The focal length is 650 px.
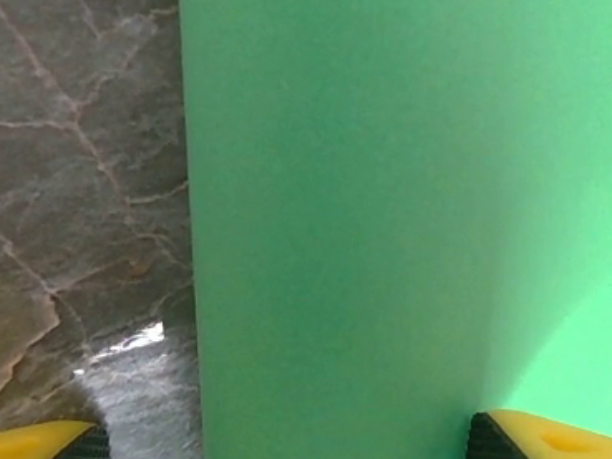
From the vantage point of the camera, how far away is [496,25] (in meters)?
0.082

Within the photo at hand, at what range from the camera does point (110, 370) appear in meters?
0.087

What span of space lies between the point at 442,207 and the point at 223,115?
33mm

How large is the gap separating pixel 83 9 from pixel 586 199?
0.077 metres

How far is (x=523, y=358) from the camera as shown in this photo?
0.110 meters

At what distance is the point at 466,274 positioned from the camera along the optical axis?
0.318ft

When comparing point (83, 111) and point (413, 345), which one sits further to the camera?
point (413, 345)

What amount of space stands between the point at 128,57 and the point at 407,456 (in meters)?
0.075

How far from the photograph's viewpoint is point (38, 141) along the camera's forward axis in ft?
0.234

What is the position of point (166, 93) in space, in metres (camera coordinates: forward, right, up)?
(0.074, -0.016, 0.016)

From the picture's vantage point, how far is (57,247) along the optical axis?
77 millimetres

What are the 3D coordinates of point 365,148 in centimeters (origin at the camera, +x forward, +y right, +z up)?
(8.3, 0.8, 1.0)

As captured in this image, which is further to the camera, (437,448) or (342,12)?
(437,448)

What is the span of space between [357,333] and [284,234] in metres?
0.020

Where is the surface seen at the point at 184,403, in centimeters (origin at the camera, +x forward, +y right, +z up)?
(9.4, -1.7, -2.5)

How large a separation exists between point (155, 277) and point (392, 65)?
0.040m

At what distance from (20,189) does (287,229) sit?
0.033m

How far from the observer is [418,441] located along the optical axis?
10.6 cm

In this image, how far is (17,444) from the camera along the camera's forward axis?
0.078 meters

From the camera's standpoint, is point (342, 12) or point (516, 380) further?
point (516, 380)

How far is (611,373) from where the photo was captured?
126mm
